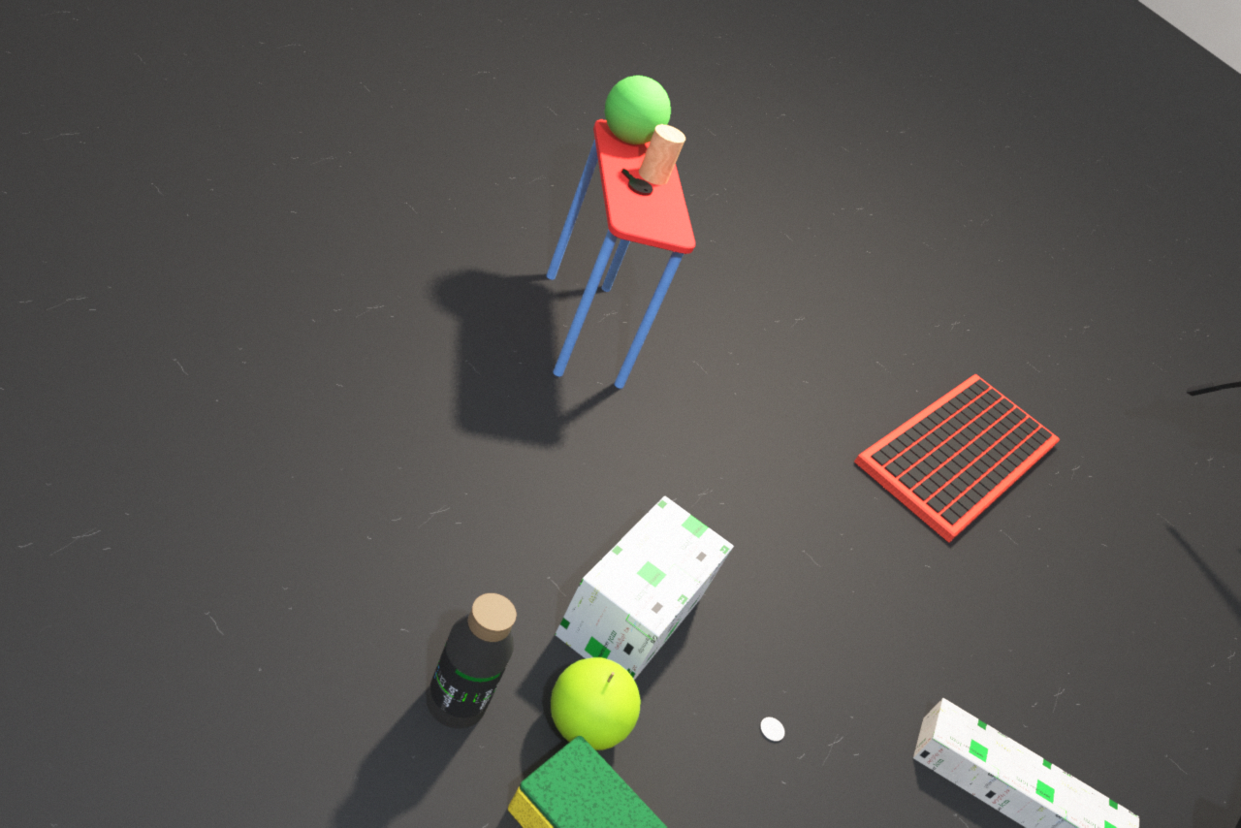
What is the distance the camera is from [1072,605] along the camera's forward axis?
3.566 feet

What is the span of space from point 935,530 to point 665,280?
0.392m

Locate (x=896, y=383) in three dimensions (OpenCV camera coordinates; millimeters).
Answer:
(339, -37, 1283)

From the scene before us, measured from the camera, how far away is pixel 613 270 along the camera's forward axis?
1.199m

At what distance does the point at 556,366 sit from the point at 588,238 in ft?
0.905

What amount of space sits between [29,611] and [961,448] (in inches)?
36.93

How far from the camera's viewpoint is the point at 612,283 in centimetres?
121.2

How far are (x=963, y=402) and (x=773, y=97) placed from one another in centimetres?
78.2

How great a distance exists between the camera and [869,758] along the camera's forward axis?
2.811 ft

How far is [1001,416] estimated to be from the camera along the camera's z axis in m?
1.277

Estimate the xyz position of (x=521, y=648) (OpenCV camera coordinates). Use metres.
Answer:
(-0.078, 0.184, 0.822)

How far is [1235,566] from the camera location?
4.069ft

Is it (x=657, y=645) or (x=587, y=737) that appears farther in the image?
(x=657, y=645)

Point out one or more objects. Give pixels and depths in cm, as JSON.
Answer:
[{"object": "key", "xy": [638, 184], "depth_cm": 101.1}, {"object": "coin", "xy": [772, 729], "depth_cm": 84.3}]

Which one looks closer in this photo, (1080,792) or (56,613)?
(56,613)

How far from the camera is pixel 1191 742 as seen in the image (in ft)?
3.273

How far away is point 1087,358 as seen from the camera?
4.925 feet

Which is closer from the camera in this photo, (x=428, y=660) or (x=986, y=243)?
(x=428, y=660)
